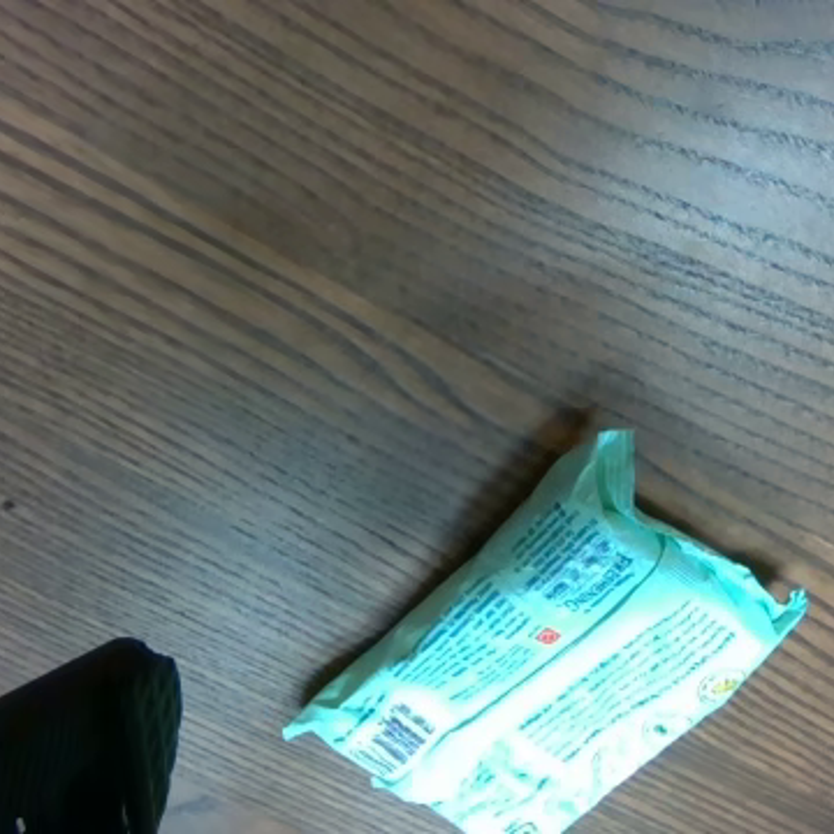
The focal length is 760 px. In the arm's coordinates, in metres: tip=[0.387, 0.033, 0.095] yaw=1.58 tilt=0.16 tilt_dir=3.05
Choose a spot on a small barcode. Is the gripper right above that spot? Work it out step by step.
Small barcode: at (401, 737)
Going straight down, the gripper lands at: (516, 433)
Error right in the picture ≈ -0.030 m
Error up in the picture ≈ -0.079 m
Picture right, in the arm's axes = (cos(yaw), sin(yaw)) = (cos(1.58), sin(1.58)) = (-0.009, 1.000)
Picture up, in the arm's axes = (-sin(yaw), cos(yaw)) = (-1.000, -0.009)
Move = error right * picture right + error up * picture up = -0.030 * (-0.009, 1.000) + (-0.079) * (-1.000, -0.009) = (0.079, -0.029) m
New position = tip + move = (0.387, 0.033) + (0.079, -0.029) = (0.466, 0.004) m
Length of the move = sqrt(0.079^2 + (-0.029)^2) = 0.084 m
Lined up (within 0.02 m)? 0.084 >= 0.02, so no
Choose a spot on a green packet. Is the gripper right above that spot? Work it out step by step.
Green packet: at (594, 635)
Going straight down, the gripper lands at: (516, 433)
Error right in the picture ≈ 0.019 m
Error up in the picture ≈ -0.041 m
Picture right, in the arm's axes = (cos(yaw), sin(yaw)) = (cos(1.58), sin(1.58)) = (-0.009, 1.000)
Picture up, in the arm's axes = (-sin(yaw), cos(yaw)) = (-1.000, -0.009)
Move = error right * picture right + error up * picture up = 0.019 * (-0.009, 1.000) + (-0.041) * (-1.000, -0.009) = (0.041, 0.019) m
New position = tip + move = (0.387, 0.033) + (0.041, 0.019) = (0.428, 0.052) m
Length of the move = sqrt(0.041^2 + 0.019^2) = 0.045 m
Lined up (within 0.02 m)? 0.045 >= 0.02, so no
